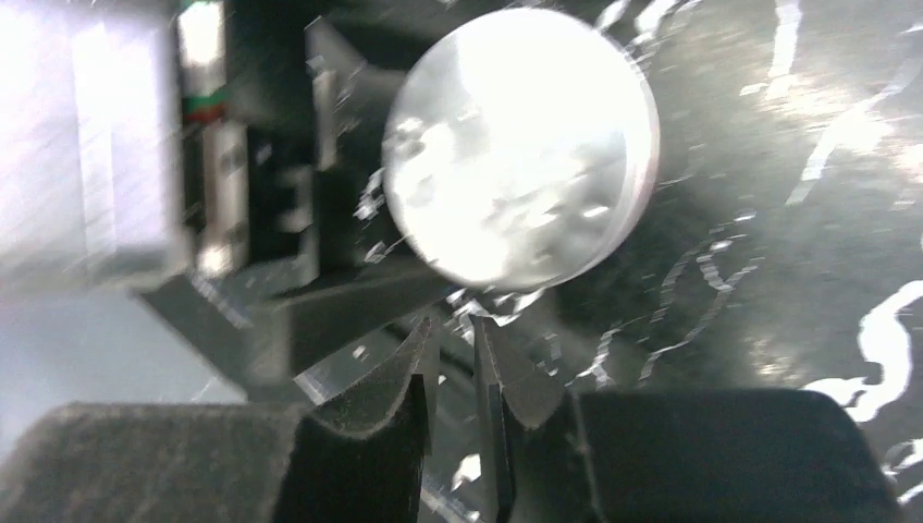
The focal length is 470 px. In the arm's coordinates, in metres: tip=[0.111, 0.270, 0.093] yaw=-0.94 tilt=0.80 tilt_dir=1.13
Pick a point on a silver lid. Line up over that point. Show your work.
Silver lid: at (520, 147)
Where the gripper would land: (531, 277)
Gap right in the image ≈ 0.020 m, ignoring height (the point only appears left of the landing spot because of the viewpoint)
Gap up in the image ≈ 0.055 m
Image right, in the arm's axes = (cos(yaw), sin(yaw)) = (cos(-0.94), sin(-0.94)) = (0.590, -0.808)
Image up, in the arm's axes = (-sin(yaw), cos(yaw)) = (0.808, 0.590)
Move = gap right * image right + gap up * image up = 0.020 * (0.590, -0.808) + 0.055 * (0.808, 0.590) = (0.056, 0.016) m
New position = tip + move = (0.111, 0.270) + (0.056, 0.016) = (0.167, 0.286) m
Distance to move = sqrt(0.056^2 + 0.016^2) = 0.058 m
Lined up before the move (within 0.02 m)? 0.058 >= 0.02, so no
